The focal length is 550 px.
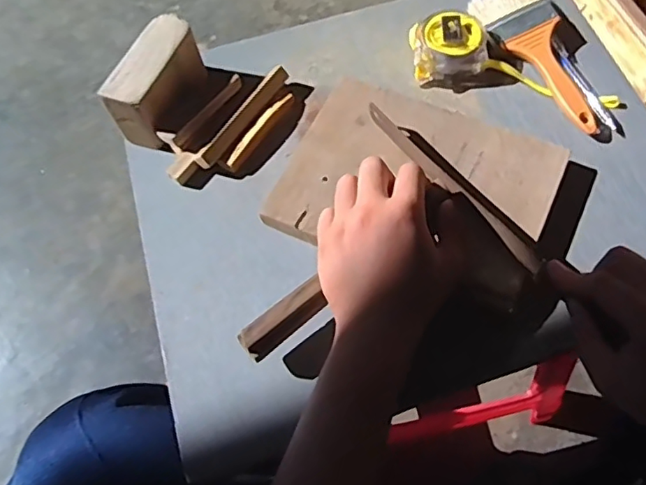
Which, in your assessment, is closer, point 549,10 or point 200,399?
point 200,399

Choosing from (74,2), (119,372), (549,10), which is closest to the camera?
(549,10)

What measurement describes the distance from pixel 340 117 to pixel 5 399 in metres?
0.827

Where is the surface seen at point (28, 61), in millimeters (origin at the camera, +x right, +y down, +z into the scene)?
(-654, -404, 1430)

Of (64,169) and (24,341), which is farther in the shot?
(64,169)

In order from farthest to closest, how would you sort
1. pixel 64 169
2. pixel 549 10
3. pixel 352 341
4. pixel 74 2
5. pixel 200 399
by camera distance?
pixel 74 2
pixel 64 169
pixel 549 10
pixel 200 399
pixel 352 341

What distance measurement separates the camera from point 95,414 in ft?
1.429

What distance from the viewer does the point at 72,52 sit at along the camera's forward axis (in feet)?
4.626

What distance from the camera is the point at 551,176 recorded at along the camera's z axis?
1.434 feet

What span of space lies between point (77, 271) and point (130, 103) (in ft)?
2.306

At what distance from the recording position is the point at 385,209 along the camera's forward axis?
37.3 centimetres

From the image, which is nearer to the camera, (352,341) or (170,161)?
(352,341)

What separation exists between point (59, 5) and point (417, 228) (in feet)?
4.650

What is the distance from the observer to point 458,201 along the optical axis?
427 mm

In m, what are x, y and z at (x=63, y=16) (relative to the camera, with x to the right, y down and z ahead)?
(-0.593, -0.525, 1.474)

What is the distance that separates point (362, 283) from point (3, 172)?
113.1 cm

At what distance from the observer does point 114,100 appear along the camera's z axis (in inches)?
19.34

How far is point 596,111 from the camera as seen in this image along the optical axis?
48.1 cm

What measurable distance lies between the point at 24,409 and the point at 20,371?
71mm

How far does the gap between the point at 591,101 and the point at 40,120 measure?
1190mm

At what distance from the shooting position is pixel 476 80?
51.7 centimetres

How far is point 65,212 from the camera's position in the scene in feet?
3.978

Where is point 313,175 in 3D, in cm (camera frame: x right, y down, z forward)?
(-0.4, -5.5, 47.3)
